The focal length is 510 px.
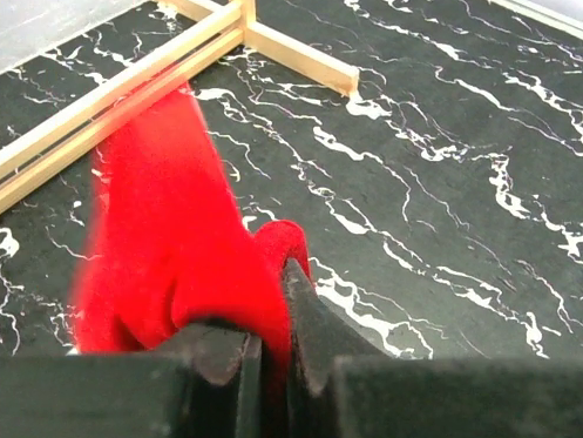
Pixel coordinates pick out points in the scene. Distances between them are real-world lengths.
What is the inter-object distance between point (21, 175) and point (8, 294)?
9.3 cm

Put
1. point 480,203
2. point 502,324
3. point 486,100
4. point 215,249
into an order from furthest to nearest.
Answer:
point 486,100
point 480,203
point 502,324
point 215,249

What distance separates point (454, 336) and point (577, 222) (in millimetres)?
142

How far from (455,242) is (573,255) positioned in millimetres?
83

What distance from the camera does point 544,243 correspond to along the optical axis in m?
0.370

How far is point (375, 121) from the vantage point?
1.458 ft

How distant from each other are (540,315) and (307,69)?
287 millimetres

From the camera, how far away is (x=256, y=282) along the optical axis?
0.322ft

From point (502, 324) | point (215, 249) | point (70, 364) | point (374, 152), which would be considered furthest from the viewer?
point (374, 152)

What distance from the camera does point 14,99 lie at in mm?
463

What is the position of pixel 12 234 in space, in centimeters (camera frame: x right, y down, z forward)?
(-20.8, 1.1, 37.3)

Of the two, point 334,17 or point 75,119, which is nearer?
point 75,119

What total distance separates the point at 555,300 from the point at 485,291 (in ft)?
0.154

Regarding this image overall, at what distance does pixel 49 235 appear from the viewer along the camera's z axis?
1.220ft

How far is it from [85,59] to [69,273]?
0.251 meters

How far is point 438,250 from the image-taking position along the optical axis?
0.366 metres

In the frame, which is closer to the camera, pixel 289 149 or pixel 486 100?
pixel 289 149

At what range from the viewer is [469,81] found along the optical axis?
47.8cm

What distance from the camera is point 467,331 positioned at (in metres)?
0.330

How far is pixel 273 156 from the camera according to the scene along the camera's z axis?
420 millimetres

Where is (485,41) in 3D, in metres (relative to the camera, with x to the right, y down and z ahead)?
(0.198, -0.182, 0.516)

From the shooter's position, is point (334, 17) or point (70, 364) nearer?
point (70, 364)

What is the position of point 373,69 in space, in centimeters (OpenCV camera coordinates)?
(7.9, -14.4, 48.8)
